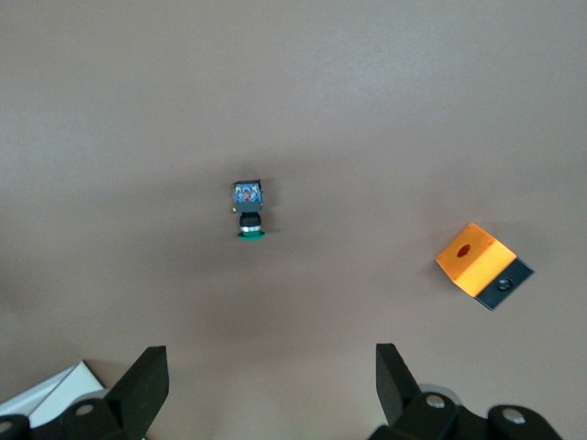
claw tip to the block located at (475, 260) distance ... 0.343 m.
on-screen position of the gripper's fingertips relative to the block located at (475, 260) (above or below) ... Below.
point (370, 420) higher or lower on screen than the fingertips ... Lower.
